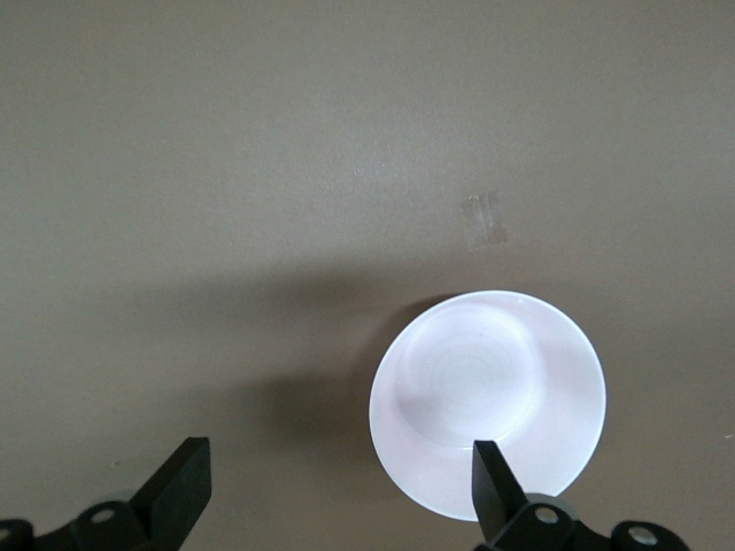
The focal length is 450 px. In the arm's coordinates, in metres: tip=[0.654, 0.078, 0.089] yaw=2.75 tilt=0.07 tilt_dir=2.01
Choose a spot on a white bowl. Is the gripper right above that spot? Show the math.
White bowl: pixel (496, 366)
Where the gripper would land: (344, 366)
Error right in the image ≈ 0.090 m
Error up in the image ≈ -0.004 m
Image right, in the arm's axes = (cos(yaw), sin(yaw)) = (cos(2.75), sin(2.75)) = (-0.924, 0.382)
Image up, in the arm's axes = (-sin(yaw), cos(yaw)) = (-0.382, -0.924)
Move = error right × image right + error up × image up = 0.090 × (-0.924, 0.382) + (-0.004) × (-0.382, -0.924) = (-0.082, 0.038) m
Target = tip + move = (0.654, 0.078) + (-0.082, 0.038) = (0.572, 0.116) m
Length of the move = √((-0.082)² + 0.038²) = 0.090 m
Lined up (within 0.02 m)? 0.090 ≥ 0.02, so no
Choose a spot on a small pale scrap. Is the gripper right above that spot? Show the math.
Small pale scrap: pixel (484, 226)
Where the gripper would land: (344, 366)
Error right in the image ≈ 0.082 m
Error up in the image ≈ 0.078 m
Image right, in the arm's axes = (cos(yaw), sin(yaw)) = (cos(2.75), sin(2.75)) = (-0.924, 0.382)
Image up, in the arm's axes = (-sin(yaw), cos(yaw)) = (-0.382, -0.924)
Move = error right × image right + error up × image up = 0.082 × (-0.924, 0.382) + 0.078 × (-0.382, -0.924) = (-0.106, -0.041) m
Target = tip + move = (0.654, 0.078) + (-0.106, -0.041) = (0.548, 0.037) m
Length of the move = √((-0.106)² + (-0.041)²) = 0.114 m
Lined up (within 0.02 m)? 0.114 ≥ 0.02, so no
